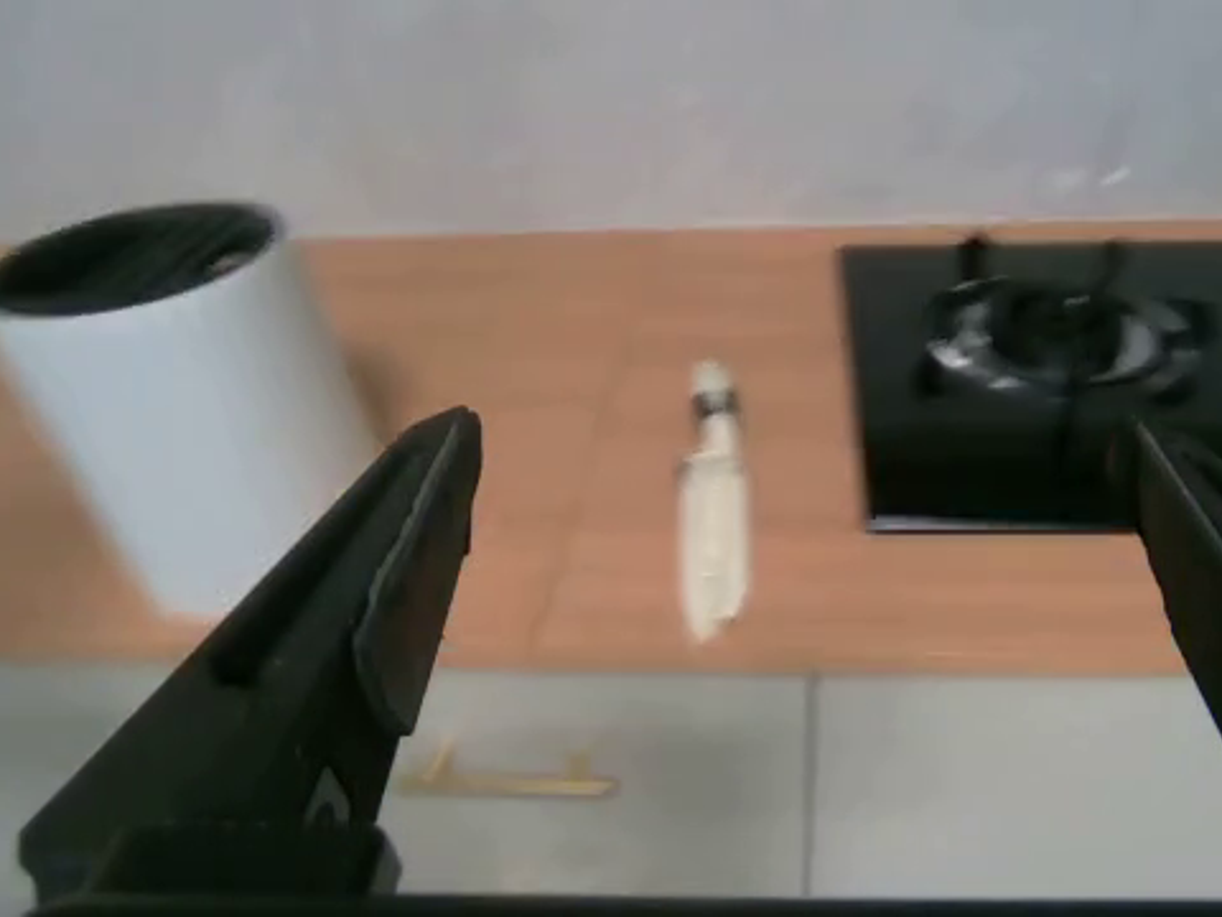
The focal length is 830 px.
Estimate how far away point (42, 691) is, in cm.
49.9
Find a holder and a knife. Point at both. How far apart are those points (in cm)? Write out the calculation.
Holder: pixel (171, 408), depth ≈ 40.3 cm
Knife: pixel (716, 505), depth ≈ 53.3 cm
Gap in the image plane ≈ 26.8 cm
Depth gap = 53.3 - 40.3 = 13.0 cm
Total distance = sqrt(gap in the image plane^2 + depth gap^2) = sqrt(26.8^2 + 13.0^2) = 29.8 cm
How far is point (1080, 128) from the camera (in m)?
0.82
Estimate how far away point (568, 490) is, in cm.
56.9
